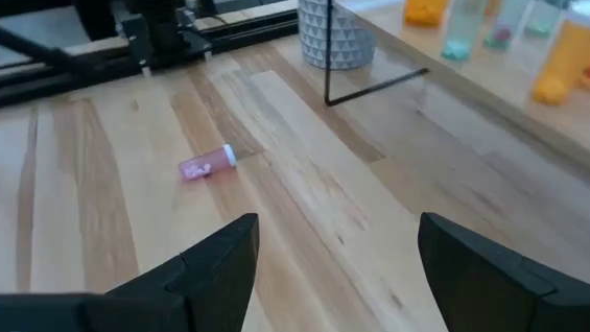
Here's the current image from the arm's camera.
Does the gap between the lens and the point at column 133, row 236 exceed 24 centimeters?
yep
